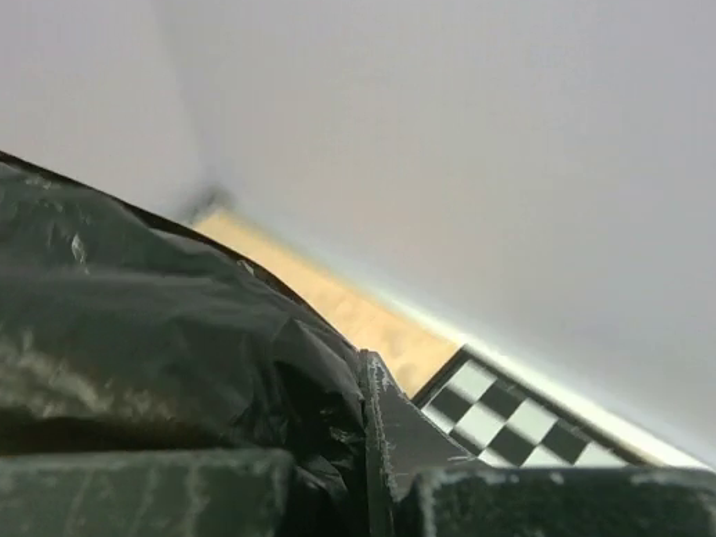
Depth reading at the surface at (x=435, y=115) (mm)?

It's about 503mm away.

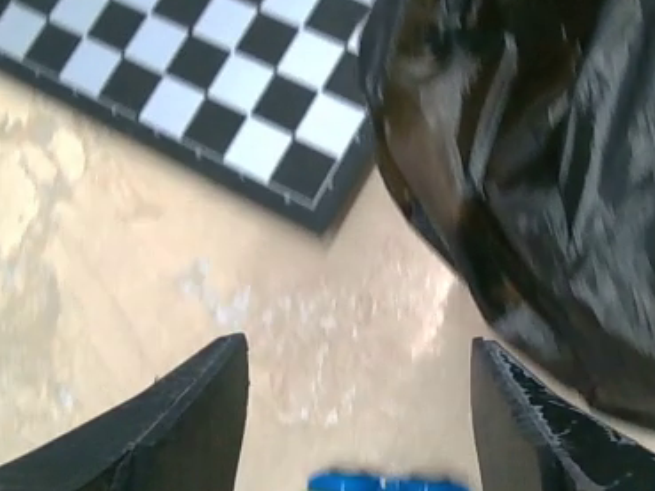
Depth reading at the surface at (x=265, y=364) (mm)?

It's about 450mm away.

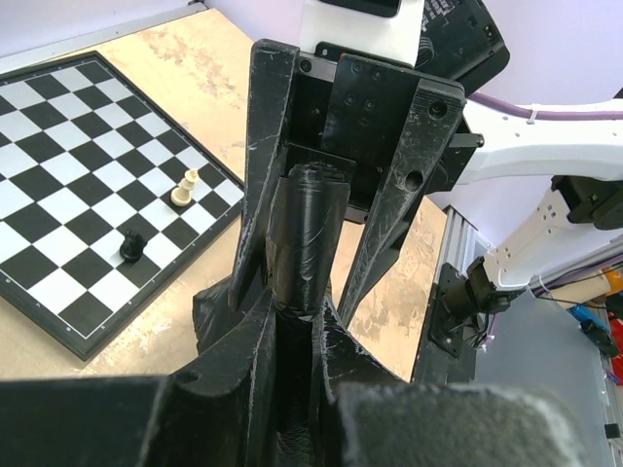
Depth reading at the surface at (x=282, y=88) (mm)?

It's about 175mm away.

